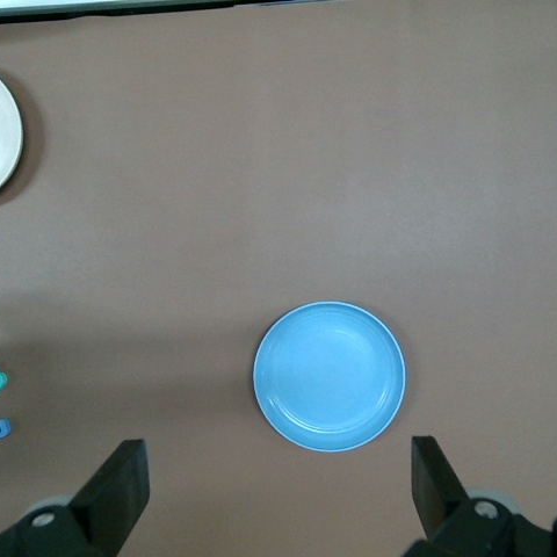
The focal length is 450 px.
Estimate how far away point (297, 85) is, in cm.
59.6
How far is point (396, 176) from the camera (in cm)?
59.5
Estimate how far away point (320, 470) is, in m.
0.610
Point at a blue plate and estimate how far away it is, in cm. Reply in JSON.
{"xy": [328, 368], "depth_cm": 59.9}
